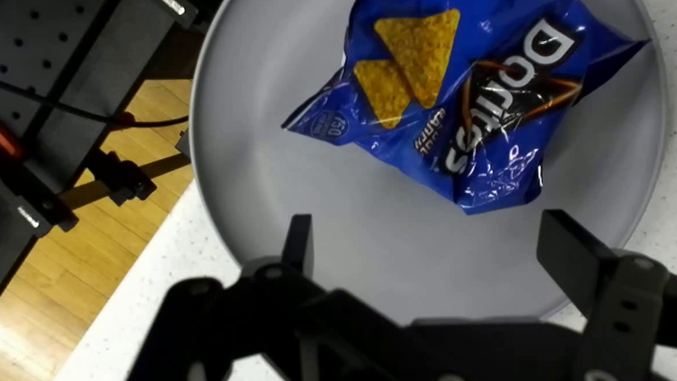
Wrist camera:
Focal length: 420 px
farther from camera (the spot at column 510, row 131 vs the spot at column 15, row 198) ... the spot at column 15, row 198
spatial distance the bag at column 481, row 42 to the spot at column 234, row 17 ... 13.2 cm
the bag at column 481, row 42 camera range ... 19.5 cm
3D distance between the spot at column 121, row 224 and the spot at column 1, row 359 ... 67.9 cm
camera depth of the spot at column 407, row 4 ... 20.5 cm
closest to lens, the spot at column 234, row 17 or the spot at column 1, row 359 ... the spot at column 234, row 17
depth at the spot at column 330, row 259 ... 27.4 cm
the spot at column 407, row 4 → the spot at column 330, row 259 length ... 15.8 cm
